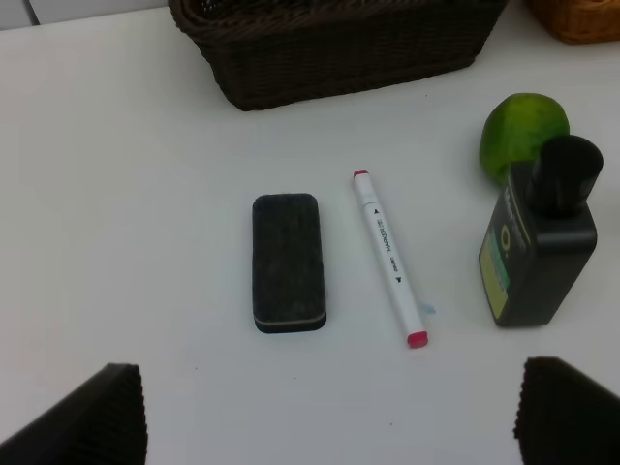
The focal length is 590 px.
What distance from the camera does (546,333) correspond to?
0.419 metres

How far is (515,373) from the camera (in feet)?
1.318

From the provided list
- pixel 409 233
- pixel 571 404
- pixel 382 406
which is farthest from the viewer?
pixel 409 233

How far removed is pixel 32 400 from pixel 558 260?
0.351 metres

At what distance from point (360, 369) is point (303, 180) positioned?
185 mm

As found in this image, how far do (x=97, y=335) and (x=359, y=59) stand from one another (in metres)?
0.325

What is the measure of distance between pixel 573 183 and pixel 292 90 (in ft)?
0.994

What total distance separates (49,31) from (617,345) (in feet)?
2.153

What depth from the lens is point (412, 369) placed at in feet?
1.337

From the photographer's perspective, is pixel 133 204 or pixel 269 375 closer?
pixel 269 375

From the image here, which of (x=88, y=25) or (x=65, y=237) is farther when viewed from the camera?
(x=88, y=25)

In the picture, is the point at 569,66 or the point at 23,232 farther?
the point at 569,66

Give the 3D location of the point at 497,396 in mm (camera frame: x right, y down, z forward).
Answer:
(125, 110, 393)

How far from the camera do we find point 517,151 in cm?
45.6

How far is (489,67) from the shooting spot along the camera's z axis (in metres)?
0.609

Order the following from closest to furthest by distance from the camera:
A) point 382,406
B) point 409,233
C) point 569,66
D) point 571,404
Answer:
point 571,404 < point 382,406 < point 409,233 < point 569,66

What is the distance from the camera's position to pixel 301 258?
44.2 cm

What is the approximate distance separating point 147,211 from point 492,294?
0.288 m

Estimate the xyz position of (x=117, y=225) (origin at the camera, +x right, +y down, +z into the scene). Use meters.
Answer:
(-0.160, -0.004, 0.497)

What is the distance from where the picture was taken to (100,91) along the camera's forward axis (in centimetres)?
61.0

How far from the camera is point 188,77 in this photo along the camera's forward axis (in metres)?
0.620

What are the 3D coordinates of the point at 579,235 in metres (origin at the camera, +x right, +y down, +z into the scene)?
(0.154, 0.004, 0.337)

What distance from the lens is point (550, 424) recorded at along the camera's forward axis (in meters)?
0.103
